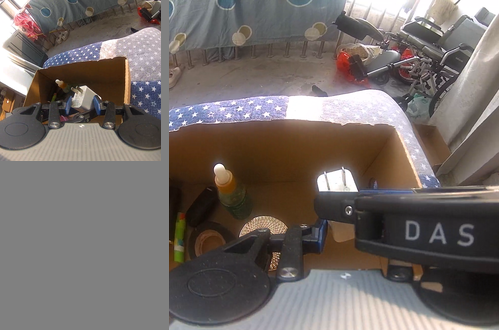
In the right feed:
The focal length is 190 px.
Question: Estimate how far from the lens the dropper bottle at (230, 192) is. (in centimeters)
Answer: About 17 centimeters.

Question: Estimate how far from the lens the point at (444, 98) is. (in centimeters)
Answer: About 100 centimeters.

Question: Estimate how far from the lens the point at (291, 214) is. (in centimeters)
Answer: About 23 centimeters.

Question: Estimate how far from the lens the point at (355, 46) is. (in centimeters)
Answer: About 136 centimeters.

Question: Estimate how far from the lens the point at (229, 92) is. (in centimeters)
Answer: About 110 centimeters.

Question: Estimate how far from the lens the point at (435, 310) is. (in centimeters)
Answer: About 4 centimeters.

